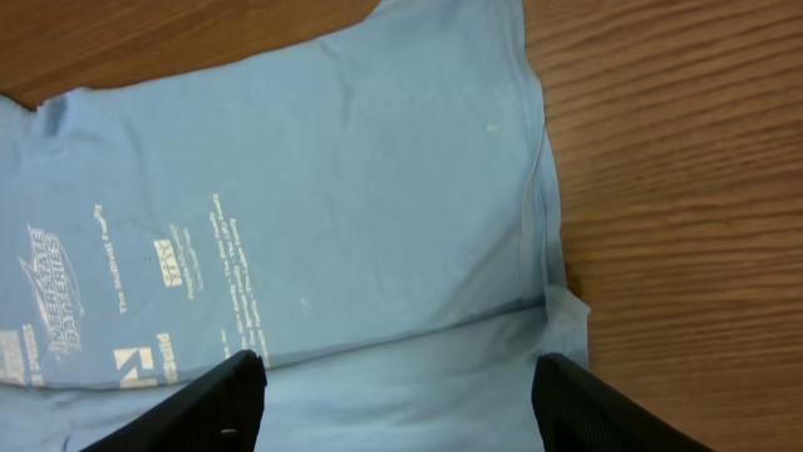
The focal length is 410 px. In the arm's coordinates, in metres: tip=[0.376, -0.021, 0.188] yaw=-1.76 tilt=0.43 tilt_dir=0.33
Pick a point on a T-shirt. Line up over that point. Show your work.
T-shirt: pixel (289, 205)
Spot straight below the gripper: (460, 258)
Error right in the picture ≈ -0.132 m
Error up in the picture ≈ 0.036 m
Picture right, in the arm's axes = (cos(yaw), sin(yaw)) = (cos(-1.76), sin(-1.76)) = (-0.188, -0.982)
Picture up, in the arm's axes = (-sin(yaw), cos(yaw)) = (0.982, -0.188)
Move = error right × picture right + error up × picture up = -0.132 × (-0.188, -0.982) + 0.036 × (0.982, -0.188) = (0.060, 0.123) m
New position = tip + move = (0.376, -0.021) + (0.060, 0.123) = (0.436, 0.102) m
Length of the move = √(0.060² + 0.123²) = 0.137 m
Already lined up (within 0.02 m)? 0.137 ≥ 0.02, so no
